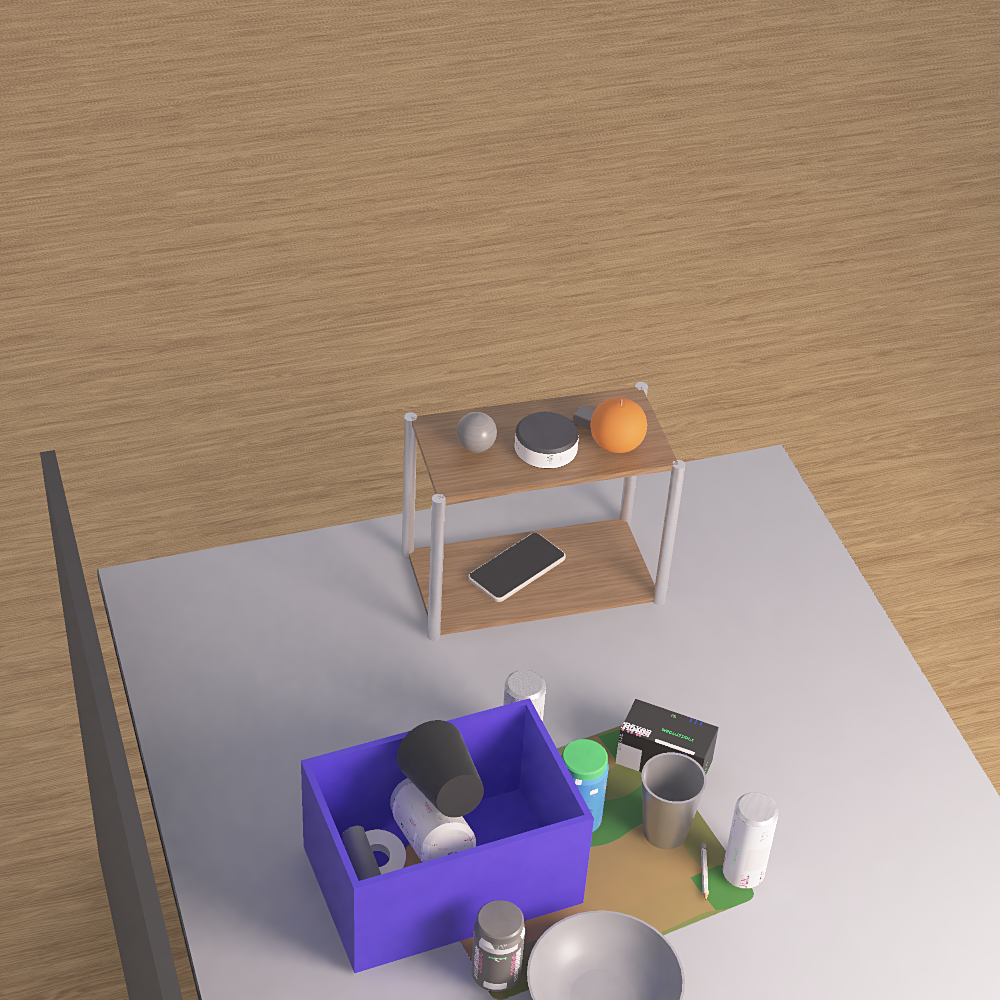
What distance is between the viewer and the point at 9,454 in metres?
4.049

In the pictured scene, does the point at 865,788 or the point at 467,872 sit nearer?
the point at 467,872

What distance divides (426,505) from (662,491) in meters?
1.015

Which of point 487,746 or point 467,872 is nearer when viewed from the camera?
point 467,872

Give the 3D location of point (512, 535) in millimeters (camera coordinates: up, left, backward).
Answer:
(-52, -18, -2963)

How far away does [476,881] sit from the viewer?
237.9 cm

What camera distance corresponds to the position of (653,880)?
2.531m

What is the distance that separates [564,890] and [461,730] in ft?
0.764

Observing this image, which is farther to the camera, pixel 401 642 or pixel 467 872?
pixel 401 642

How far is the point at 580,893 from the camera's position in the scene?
248.4 centimetres

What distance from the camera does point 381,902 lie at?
233.3cm

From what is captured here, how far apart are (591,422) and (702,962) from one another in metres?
0.726

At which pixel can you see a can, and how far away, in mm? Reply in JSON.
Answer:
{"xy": [546, 440], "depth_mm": 2681}

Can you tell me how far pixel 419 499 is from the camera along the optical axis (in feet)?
13.155

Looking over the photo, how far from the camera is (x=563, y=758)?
250.6 centimetres

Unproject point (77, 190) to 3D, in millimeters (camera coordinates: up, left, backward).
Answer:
(729, 995, -4729)

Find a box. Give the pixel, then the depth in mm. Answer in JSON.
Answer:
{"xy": [663, 736], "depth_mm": 2613}

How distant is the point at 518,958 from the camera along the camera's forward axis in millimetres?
2368

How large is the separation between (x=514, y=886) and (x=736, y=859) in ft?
0.941
